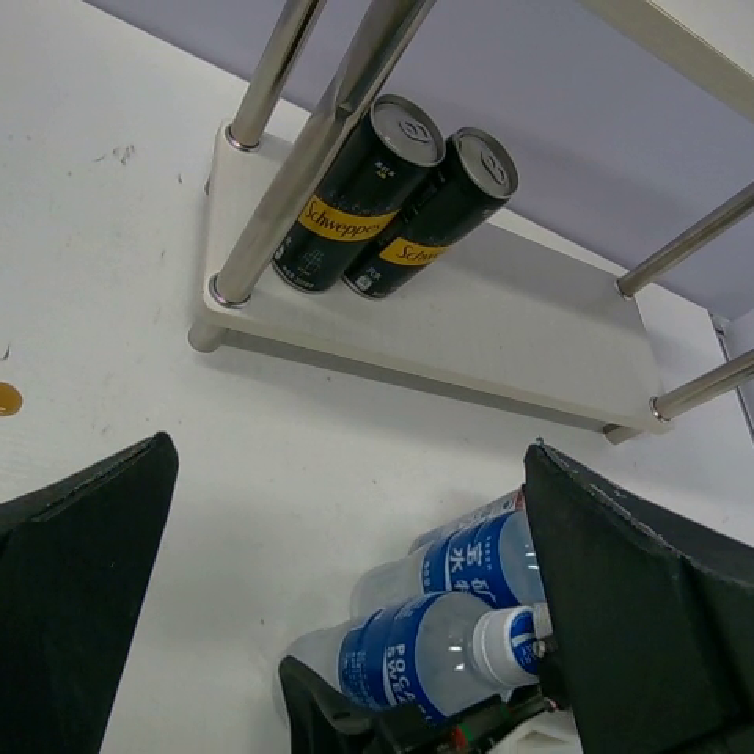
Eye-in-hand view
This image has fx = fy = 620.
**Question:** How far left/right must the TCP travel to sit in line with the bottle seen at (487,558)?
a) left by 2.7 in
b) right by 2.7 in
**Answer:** b) right by 2.7 in

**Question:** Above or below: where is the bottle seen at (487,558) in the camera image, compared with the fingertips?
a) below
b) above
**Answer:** a) below

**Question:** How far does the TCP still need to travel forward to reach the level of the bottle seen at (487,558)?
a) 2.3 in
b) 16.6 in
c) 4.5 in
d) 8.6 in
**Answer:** a) 2.3 in

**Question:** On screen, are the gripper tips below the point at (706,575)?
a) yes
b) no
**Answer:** b) no

